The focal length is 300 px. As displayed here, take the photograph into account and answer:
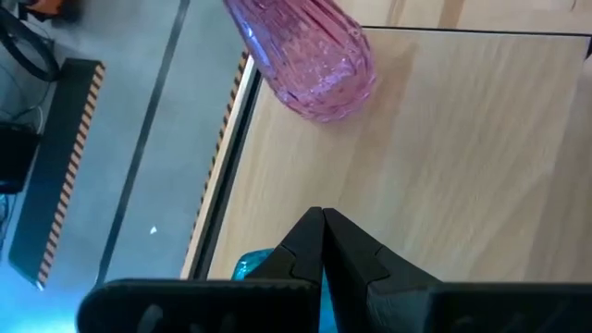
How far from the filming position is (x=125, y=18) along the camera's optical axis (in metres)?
1.837

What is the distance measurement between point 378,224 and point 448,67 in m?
0.106

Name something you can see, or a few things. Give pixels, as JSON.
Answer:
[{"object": "translucent pink ribbed glass vase", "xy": [305, 51]}]

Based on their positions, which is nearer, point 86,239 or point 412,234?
point 412,234

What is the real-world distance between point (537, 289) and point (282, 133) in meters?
0.200

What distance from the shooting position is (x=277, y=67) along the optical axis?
0.519 ft

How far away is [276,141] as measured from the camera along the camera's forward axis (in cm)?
22.9

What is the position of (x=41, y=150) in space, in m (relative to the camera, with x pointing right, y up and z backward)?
(-1.768, 0.128, -2.040)

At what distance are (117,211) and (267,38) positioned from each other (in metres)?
1.820

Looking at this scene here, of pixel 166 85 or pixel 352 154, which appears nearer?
pixel 352 154

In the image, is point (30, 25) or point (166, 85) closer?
point (166, 85)

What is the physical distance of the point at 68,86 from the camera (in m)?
1.998

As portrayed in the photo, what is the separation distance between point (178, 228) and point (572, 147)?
1.501 m

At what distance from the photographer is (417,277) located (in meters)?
0.059

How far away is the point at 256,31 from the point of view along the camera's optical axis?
136 millimetres

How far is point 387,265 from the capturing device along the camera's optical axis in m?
0.065

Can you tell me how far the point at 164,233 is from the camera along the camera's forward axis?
1482mm

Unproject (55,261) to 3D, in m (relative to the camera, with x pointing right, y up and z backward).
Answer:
(-1.486, -0.568, -1.820)
